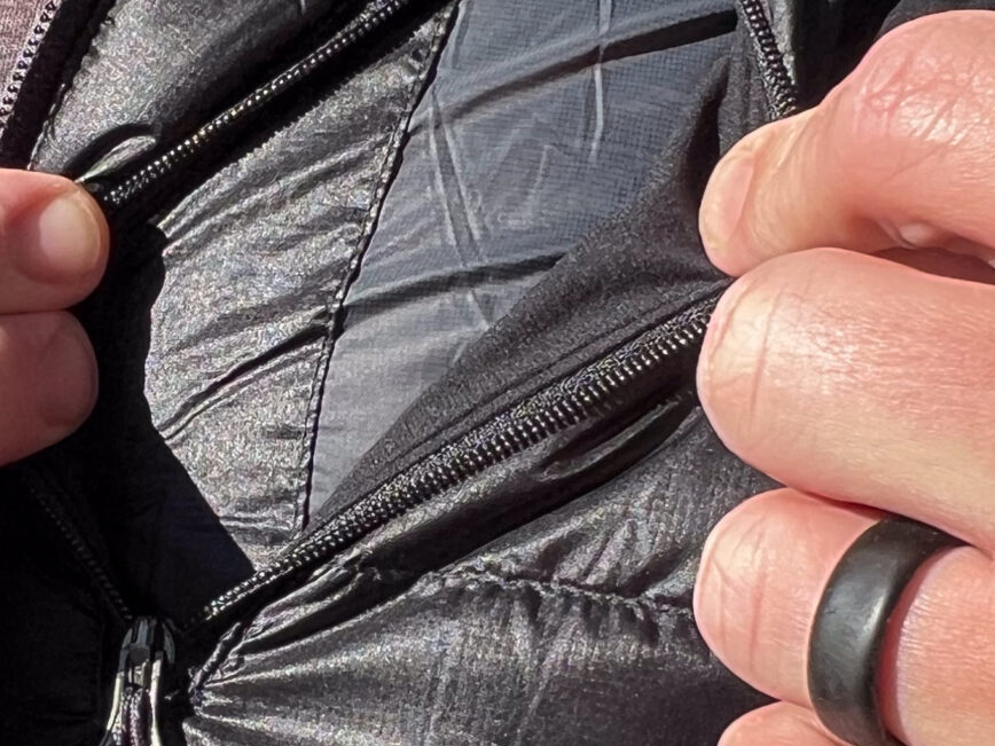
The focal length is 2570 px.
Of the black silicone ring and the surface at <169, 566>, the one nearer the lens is the black silicone ring.
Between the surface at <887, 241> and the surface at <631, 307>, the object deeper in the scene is the surface at <631, 307>.
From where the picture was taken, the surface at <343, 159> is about 319 millimeters away.
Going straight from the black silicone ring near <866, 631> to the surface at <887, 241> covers 39 millimeters.
